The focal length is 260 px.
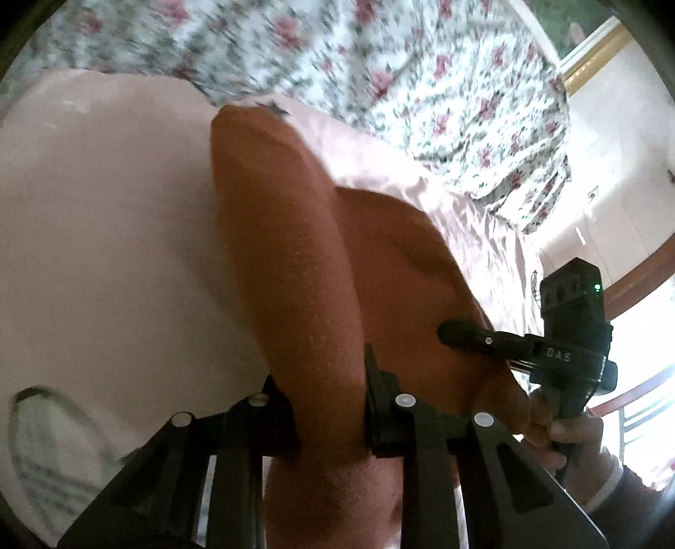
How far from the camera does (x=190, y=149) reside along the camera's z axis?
0.655ft

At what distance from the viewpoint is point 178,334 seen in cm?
15.0

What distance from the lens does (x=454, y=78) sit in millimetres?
284

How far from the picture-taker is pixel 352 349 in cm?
8.7

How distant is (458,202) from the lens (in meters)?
0.492

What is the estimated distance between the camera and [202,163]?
20.2cm

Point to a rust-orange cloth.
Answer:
(295, 262)

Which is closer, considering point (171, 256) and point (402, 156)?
point (171, 256)

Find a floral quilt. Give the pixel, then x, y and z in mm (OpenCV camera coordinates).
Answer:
(422,85), at (136, -299, 292)

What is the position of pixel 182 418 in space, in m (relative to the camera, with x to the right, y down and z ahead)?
(-0.047, 0.042, 0.064)

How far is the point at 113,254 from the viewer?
13.8 centimetres

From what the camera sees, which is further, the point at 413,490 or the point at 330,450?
the point at 330,450

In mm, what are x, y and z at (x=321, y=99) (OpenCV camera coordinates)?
(-16, -267, 312)

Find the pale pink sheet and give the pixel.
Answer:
(93, 220)

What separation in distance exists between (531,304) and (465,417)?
63.8 centimetres

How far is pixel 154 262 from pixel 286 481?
0.166m

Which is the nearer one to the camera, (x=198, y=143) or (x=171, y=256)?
(x=171, y=256)

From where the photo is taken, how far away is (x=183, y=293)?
163mm

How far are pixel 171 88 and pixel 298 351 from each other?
0.338m

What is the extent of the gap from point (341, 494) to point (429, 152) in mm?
501
